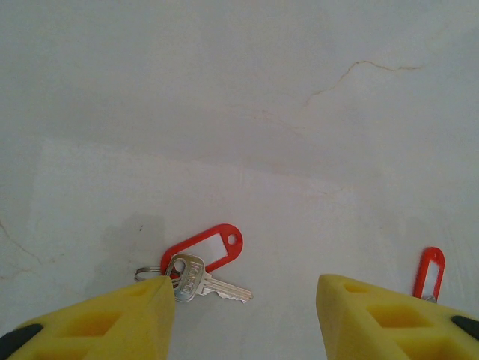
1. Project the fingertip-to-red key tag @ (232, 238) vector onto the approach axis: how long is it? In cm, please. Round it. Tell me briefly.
7cm forward.
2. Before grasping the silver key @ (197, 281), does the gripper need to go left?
Yes.
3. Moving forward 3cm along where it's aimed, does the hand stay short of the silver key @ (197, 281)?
Yes.
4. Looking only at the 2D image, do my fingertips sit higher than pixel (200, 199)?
No.
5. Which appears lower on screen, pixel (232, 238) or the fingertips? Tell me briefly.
The fingertips are lower in the image.
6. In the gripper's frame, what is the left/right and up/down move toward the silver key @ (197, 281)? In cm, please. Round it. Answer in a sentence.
Move 3cm left and 5cm down.
